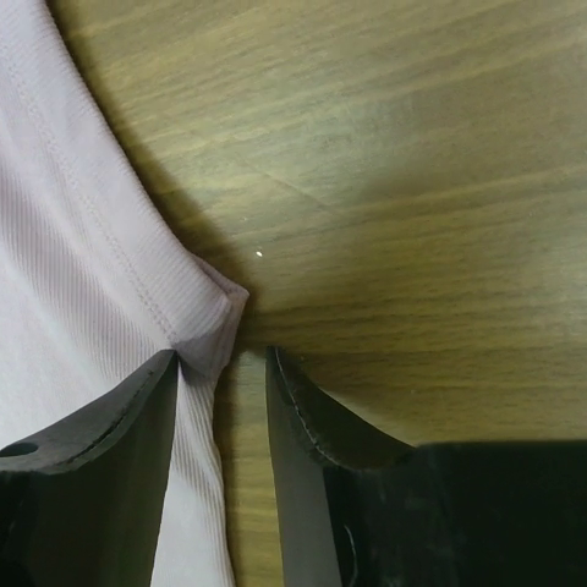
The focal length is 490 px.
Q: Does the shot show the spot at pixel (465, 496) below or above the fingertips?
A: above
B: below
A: B
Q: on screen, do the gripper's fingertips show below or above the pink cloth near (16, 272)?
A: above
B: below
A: B
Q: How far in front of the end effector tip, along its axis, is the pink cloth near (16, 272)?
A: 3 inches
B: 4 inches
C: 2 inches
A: C
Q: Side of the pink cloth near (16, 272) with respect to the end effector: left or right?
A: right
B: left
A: B
